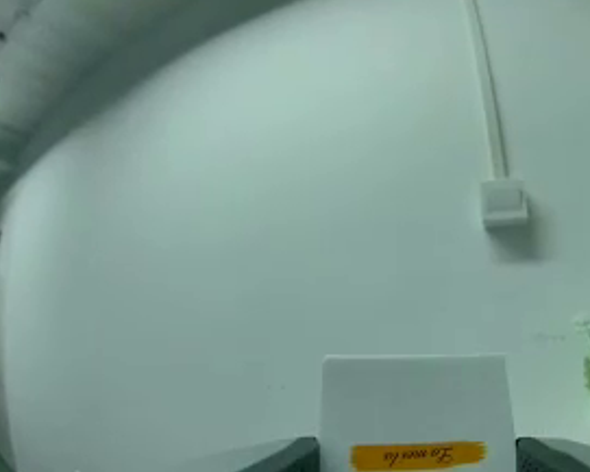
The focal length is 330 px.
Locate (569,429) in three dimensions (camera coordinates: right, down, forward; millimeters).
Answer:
(468, 350, 382)

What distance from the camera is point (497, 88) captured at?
24.51 inches

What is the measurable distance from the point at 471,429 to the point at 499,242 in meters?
0.582

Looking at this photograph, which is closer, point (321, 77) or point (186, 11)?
point (321, 77)

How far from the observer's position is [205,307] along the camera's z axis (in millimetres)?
943

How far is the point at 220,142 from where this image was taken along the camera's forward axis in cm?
107.2

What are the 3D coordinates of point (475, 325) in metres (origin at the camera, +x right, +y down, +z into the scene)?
(0.333, 0.168, 0.537)

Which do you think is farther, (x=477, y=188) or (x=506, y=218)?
(x=477, y=188)

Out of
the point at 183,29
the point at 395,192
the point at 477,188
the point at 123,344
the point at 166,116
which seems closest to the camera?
the point at 477,188

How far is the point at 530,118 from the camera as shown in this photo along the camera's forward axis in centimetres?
56.6

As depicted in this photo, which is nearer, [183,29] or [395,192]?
[395,192]

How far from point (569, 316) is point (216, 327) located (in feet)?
2.786

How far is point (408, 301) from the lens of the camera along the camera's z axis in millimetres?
626

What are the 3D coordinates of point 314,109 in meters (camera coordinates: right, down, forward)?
(0.041, -0.341, 0.892)

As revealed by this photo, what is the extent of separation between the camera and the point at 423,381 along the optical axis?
8.8 centimetres

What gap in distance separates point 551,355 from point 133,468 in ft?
4.478

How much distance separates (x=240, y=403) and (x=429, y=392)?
0.838 metres

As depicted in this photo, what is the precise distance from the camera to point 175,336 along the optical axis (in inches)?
39.23

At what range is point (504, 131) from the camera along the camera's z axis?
23.31 inches

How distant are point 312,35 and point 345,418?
3.691 feet

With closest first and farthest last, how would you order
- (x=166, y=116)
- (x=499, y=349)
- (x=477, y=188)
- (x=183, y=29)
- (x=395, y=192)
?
(x=499, y=349) < (x=477, y=188) < (x=395, y=192) < (x=166, y=116) < (x=183, y=29)

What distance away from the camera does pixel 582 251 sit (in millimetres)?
451

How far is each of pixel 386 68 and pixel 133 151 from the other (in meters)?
1.060
